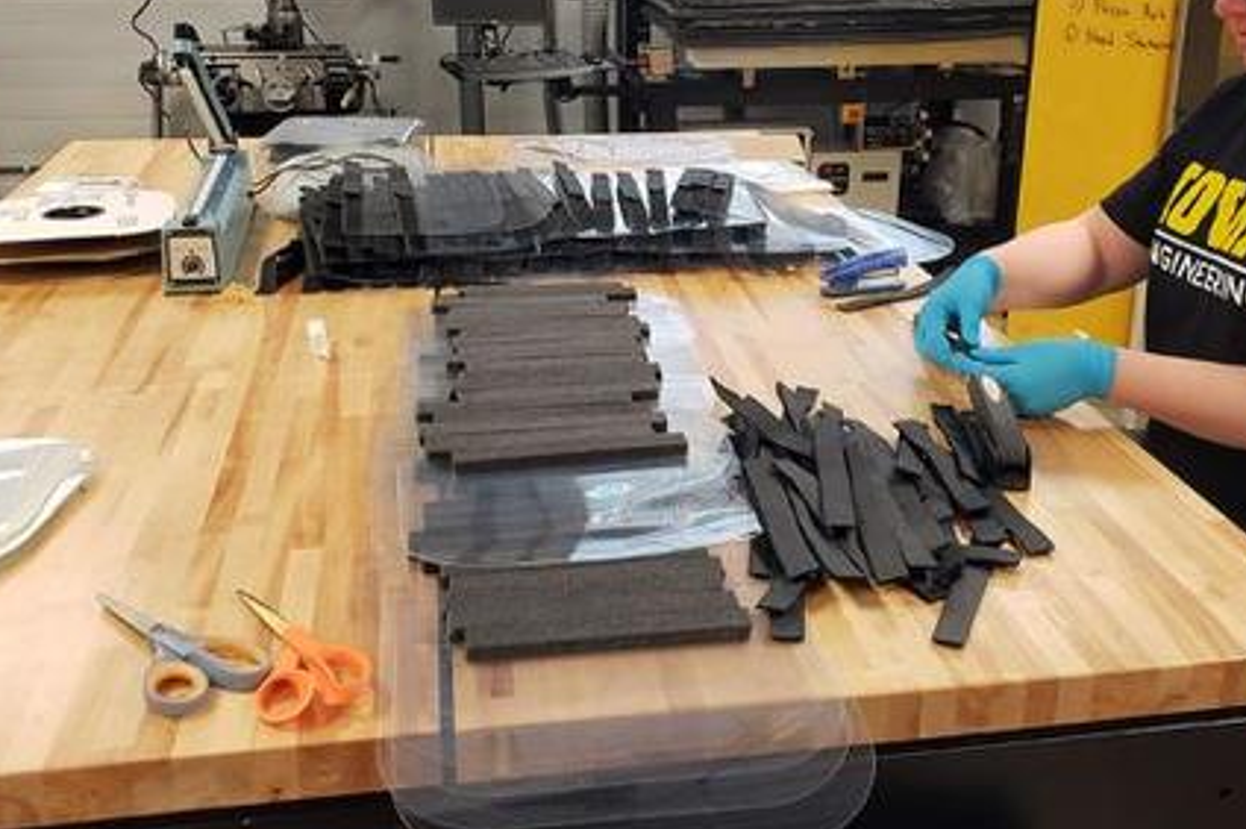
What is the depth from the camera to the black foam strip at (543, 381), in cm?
130.8
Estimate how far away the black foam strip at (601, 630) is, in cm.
91.7
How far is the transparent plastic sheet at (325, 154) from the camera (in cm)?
216.6
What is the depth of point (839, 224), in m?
1.892
